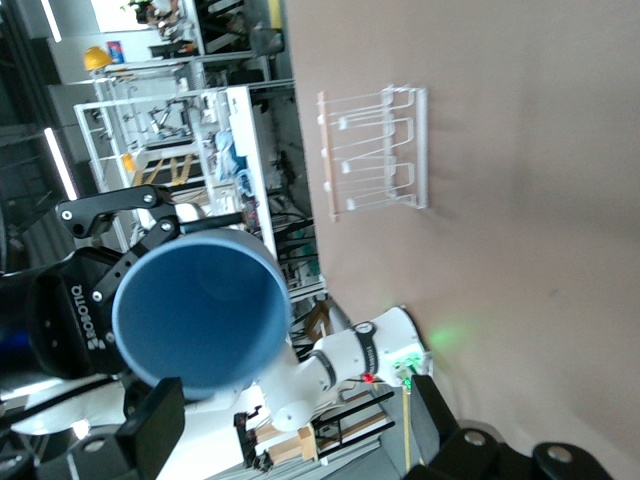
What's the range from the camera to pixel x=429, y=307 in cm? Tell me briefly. 87 cm from the camera.
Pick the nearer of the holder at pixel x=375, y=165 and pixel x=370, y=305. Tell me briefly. Closer: the holder at pixel x=375, y=165
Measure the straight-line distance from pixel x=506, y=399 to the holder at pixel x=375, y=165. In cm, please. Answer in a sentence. The distance is about 56 cm.
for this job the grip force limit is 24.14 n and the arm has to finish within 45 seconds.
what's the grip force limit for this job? the grip force limit is 24.14 n.
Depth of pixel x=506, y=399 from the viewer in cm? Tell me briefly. Somewhere near 69 cm.
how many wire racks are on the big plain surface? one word one
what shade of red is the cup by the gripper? it's not red, it's blue
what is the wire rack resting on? the wire rack is on the plain beige surface.
